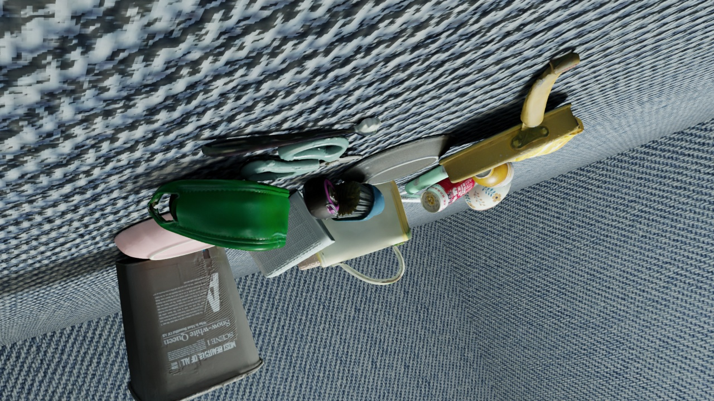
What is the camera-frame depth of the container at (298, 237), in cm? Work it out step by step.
Edges: (255, 262), (320, 219)
Physical span across the view ≈ 11.8 cm
Apparent span = √((320 − 255)² + (262 − 219)²) = 78 px
Focal length ≈ 510 px
Depth = focal length × physical span / apparent span = 510 × 11.8 / 78 = 77.2 cm
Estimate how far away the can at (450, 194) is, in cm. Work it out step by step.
Edges: (426, 210), (472, 178)
Physical span across the view ≈ 11.6 cm
Apparent span = √((472 − 426)² + (210 − 178)²) = 56 px
Depth = focal length × physical span / apparent span = 510 × 11.6 / 56 = 105.6 cm
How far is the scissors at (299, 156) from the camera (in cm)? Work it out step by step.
Edges: (240, 174), (348, 145)
Physical span across the view ≈ 12.4 cm
Apparent span = √((348 − 240)² + (174 − 145)²) = 112 px
Depth = focal length × physical span / apparent span = 510 × 12.4 / 112 = 56.5 cm
